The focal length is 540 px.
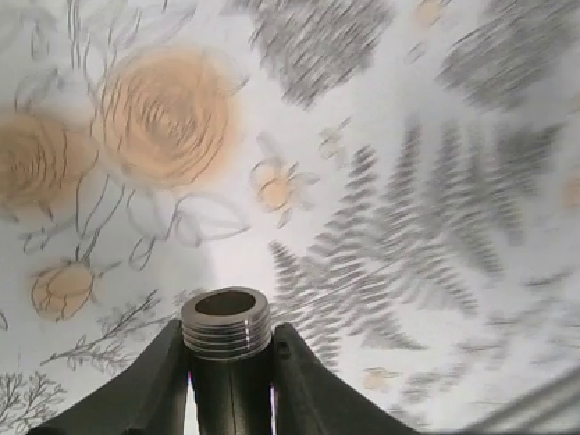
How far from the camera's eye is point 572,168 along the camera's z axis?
25.2cm

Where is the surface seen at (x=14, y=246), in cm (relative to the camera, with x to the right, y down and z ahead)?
(-7.5, 0.8, 14.1)

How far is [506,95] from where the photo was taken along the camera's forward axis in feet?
0.716

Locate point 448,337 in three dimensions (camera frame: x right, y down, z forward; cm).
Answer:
(7.0, 5.4, 24.4)

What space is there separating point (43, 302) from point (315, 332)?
9.9 cm

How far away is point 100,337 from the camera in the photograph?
161 mm

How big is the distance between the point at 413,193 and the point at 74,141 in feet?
0.406

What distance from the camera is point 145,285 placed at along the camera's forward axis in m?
0.164

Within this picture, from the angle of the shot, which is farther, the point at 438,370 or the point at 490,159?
the point at 438,370

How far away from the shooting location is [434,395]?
0.251m

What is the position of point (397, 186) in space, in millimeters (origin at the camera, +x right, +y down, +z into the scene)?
(39, -11, 204)

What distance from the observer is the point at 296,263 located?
190 millimetres

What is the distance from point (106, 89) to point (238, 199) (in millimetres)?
52

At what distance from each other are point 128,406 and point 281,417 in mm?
31

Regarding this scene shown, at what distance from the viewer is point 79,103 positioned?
0.461 ft

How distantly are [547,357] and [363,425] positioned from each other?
0.819 feet

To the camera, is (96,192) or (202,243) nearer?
(96,192)

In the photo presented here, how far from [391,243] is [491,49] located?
0.259ft

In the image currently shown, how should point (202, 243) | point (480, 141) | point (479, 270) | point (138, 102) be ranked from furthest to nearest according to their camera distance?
point (479, 270) → point (480, 141) → point (202, 243) → point (138, 102)

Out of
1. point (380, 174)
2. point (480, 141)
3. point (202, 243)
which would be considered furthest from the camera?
point (480, 141)

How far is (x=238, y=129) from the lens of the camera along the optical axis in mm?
166

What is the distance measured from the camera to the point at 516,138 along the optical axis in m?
0.228

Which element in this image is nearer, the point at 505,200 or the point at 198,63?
the point at 198,63
